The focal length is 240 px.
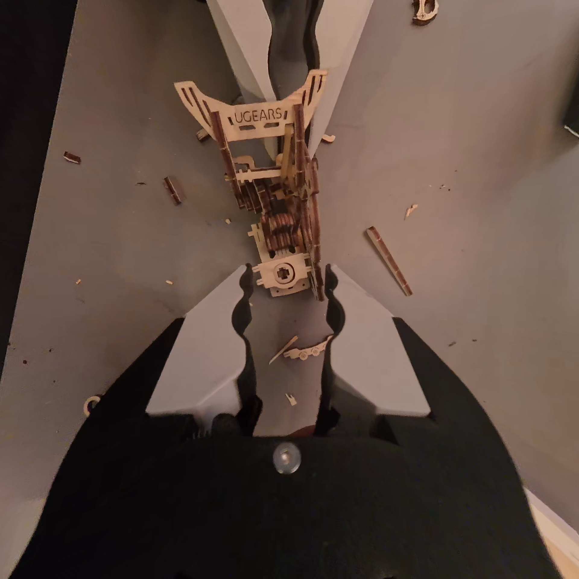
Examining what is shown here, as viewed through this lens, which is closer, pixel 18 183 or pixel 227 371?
pixel 227 371

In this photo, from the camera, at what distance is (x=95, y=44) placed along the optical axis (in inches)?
6.43

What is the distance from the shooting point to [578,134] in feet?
0.53

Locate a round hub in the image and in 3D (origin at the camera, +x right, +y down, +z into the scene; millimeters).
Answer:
(283, 275), at (-4, -8, 150)

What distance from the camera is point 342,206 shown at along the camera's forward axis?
16.6 centimetres

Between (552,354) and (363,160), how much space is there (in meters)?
0.18

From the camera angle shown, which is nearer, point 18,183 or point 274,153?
point 274,153

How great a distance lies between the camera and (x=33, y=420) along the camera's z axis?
0.540ft

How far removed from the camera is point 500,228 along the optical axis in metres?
0.17

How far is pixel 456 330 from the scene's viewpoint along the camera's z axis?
166 millimetres

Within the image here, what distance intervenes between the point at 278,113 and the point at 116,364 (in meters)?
0.18

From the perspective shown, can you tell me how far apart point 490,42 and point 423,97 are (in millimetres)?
58

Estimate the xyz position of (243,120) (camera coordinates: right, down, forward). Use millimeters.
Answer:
(-18, -68, 97)

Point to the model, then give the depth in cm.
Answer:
(275,175), 12.0 cm

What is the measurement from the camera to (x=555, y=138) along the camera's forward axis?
16.4 cm

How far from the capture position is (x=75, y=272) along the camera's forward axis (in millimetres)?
165

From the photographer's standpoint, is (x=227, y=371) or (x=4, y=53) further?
(x=4, y=53)

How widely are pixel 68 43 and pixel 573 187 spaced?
355 mm

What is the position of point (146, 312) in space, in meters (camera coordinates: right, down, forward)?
(-0.097, 0.016, 0.165)
